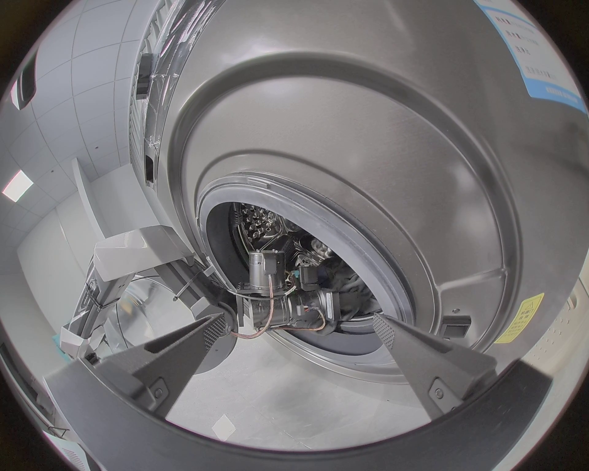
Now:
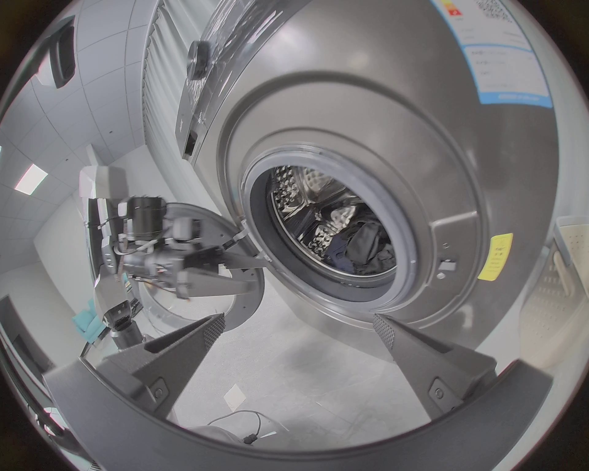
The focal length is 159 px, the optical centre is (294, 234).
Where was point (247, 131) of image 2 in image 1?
[191, 156]
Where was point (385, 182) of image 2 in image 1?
[372, 231]
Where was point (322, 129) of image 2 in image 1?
[271, 149]
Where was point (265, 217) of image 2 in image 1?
[231, 253]
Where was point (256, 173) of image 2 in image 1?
[206, 208]
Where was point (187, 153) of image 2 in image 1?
[148, 179]
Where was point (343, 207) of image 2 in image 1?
hidden
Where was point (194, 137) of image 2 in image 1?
[151, 162]
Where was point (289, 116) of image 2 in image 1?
[229, 133]
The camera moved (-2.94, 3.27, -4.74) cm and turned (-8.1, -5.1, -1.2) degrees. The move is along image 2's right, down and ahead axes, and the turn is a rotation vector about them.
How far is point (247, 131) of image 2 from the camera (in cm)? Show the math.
Match in image 1: (191, 156)
Lens distortion: too large to triangulate
Depth by eye ≈ 17.6 cm
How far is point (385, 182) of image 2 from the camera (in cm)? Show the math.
Match in image 1: (372, 231)
Lens distortion: too large to triangulate
Depth by eye ≈ 12.1 cm
